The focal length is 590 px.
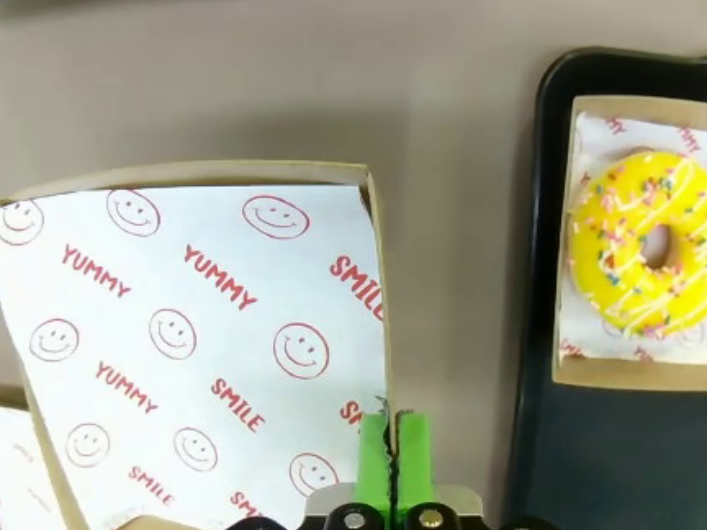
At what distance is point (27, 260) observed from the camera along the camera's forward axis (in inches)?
6.42

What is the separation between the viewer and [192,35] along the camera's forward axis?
1.032 ft

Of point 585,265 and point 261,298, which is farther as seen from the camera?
point 585,265

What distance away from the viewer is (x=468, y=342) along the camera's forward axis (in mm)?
328

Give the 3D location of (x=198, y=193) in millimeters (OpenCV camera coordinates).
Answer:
(-40, -18, 148)

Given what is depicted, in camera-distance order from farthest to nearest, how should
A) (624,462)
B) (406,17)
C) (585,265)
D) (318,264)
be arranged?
(624,462), (406,17), (585,265), (318,264)

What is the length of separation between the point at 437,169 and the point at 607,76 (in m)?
0.102

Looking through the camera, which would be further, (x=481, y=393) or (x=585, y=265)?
(x=481, y=393)

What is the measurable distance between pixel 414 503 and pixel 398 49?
9.92 inches

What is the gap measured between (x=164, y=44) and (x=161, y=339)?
22.1 centimetres

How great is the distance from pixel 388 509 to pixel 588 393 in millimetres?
246

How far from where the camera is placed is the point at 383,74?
0.306 meters

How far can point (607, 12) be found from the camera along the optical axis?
282 millimetres

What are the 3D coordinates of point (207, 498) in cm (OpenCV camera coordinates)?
(-4.8, 7.4, 17.7)

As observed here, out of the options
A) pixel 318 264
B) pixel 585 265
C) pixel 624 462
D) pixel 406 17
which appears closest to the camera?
pixel 318 264

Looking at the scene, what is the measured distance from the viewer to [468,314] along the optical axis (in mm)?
325

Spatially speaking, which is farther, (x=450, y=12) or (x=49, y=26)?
(x=49, y=26)

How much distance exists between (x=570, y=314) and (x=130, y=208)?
0.737 ft

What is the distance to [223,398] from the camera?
165 millimetres

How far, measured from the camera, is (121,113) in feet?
1.079

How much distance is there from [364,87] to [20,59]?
228 mm

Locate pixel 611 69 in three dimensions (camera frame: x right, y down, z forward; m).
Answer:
(0.126, -0.098, 0.265)

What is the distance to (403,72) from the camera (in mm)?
304
